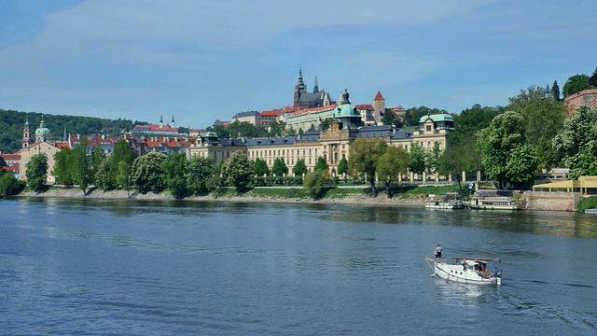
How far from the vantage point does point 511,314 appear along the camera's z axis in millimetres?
39906

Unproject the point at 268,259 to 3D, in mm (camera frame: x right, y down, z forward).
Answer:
(-2356, 7141, 57594)

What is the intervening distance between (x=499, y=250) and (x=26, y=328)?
125ft

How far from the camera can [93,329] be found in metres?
37.2

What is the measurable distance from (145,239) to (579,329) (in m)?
45.7

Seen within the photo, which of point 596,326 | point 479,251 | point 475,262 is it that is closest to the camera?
point 596,326

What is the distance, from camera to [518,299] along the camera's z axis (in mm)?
43156

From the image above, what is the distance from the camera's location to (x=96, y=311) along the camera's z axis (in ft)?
133

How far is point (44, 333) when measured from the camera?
36.4 meters

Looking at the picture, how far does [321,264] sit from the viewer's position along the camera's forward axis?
5509cm

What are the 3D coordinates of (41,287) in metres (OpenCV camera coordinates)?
(-16.22, 7.57, 46.78)

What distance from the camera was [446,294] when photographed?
4484 cm

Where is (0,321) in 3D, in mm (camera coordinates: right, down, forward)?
(-15622, 8043, 38844)

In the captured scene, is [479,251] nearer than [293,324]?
No

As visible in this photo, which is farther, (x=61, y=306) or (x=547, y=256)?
(x=547, y=256)

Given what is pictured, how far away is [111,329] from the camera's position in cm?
3694

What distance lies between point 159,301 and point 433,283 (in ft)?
57.6

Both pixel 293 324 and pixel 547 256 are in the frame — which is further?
pixel 547 256

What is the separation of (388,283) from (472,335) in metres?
11.8

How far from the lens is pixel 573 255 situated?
57.4 metres

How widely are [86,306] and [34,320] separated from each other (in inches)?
132

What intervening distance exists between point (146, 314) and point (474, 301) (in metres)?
18.7

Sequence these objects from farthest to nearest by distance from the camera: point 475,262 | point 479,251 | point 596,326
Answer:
point 479,251 → point 475,262 → point 596,326
